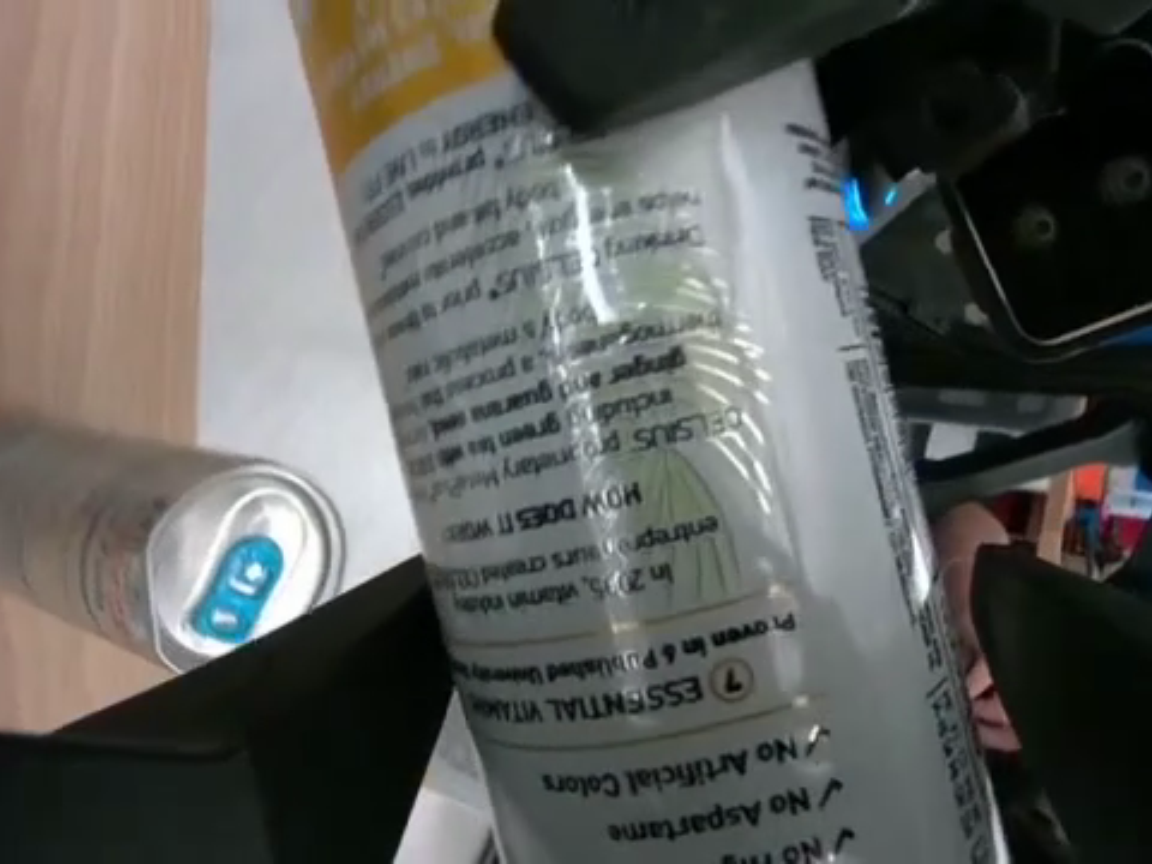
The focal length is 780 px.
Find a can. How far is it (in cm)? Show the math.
Location: (171, 543)
Opposite edges: (113, 640), (149, 442)
Size in the image = √((149 − 113)² + (640 − 442)²) = 201 px
Physical size ≈ 4.7 cm
Distance = focal length × physical size / size in the image = 780 × 4.7 / 201 = 18.2 cm
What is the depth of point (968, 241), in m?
0.167
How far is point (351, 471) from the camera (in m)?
0.410
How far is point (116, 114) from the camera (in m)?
0.264
